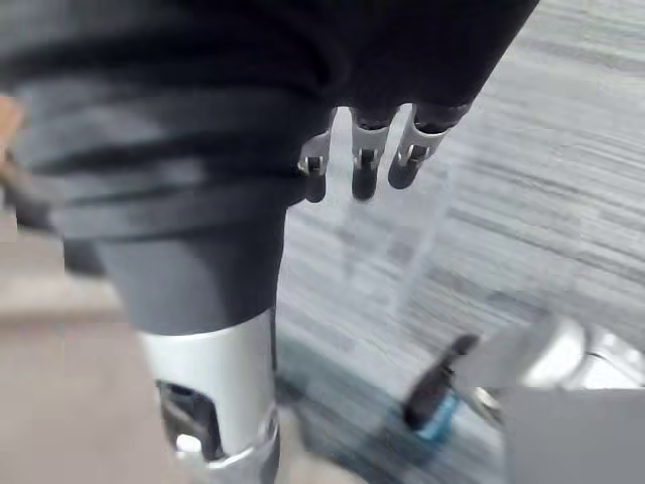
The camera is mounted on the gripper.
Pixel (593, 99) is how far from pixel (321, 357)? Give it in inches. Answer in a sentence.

The actual distance between pixel (321, 357) and pixel (593, 99) is close to 27.3 in.

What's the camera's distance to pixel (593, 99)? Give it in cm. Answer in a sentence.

The depth of pixel (593, 99) is 54.5 cm.

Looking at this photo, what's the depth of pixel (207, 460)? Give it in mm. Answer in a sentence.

Looking through the camera, pixel (207, 460) is about 82 mm away.

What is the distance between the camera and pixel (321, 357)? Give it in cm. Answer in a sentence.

The distance between the lens and pixel (321, 357) is 60.3 cm.

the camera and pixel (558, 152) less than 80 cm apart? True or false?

true

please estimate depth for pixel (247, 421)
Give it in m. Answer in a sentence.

Pixel (247, 421) appears at a camera distance of 0.076 m.

